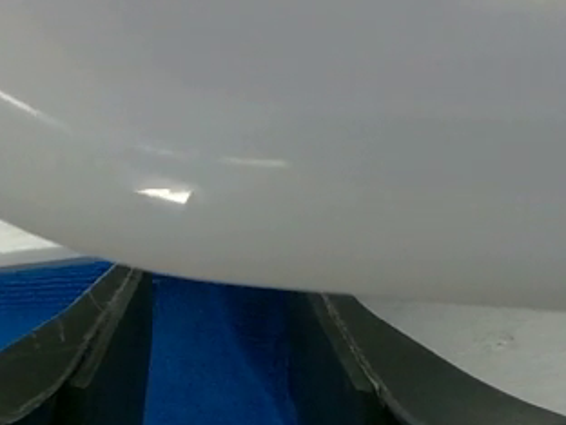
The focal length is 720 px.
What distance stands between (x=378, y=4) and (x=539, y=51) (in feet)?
0.101

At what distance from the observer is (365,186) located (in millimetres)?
144

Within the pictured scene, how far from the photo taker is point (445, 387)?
0.081 metres

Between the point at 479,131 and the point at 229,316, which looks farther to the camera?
the point at 229,316

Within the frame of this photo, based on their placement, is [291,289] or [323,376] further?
[291,289]

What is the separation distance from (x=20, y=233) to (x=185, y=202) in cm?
4.9

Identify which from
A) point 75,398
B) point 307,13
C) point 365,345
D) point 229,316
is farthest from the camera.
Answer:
point 229,316

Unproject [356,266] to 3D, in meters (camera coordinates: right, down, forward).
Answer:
(0.015, 0.011, 0.150)

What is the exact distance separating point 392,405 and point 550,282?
3.47 inches

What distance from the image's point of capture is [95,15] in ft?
0.470

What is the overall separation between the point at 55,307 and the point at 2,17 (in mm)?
69

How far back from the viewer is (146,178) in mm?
147

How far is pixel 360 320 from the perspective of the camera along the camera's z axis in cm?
10.6

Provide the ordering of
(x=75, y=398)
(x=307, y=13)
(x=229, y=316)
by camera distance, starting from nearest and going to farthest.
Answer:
(x=75, y=398), (x=307, y=13), (x=229, y=316)

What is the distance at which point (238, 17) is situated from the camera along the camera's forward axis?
0.458 ft

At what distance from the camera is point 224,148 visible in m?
0.143

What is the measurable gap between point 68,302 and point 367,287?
0.071 metres

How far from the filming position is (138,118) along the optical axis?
146mm

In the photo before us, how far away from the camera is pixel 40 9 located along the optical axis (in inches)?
5.69

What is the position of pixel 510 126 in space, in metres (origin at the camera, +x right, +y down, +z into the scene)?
(0.043, -0.016, 0.138)

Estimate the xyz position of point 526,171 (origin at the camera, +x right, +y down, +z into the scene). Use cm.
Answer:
(4.6, -0.8, 14.0)

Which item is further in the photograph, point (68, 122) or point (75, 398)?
point (68, 122)

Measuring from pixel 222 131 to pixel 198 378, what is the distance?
0.205 feet
